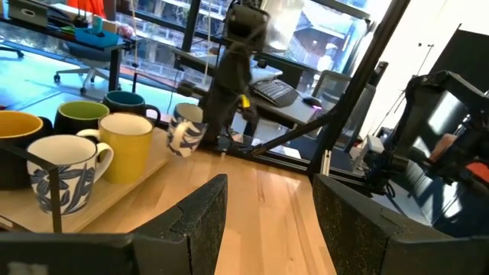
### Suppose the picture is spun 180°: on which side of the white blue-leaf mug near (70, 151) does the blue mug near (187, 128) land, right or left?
left

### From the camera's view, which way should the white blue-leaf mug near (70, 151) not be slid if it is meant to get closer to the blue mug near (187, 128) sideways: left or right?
left

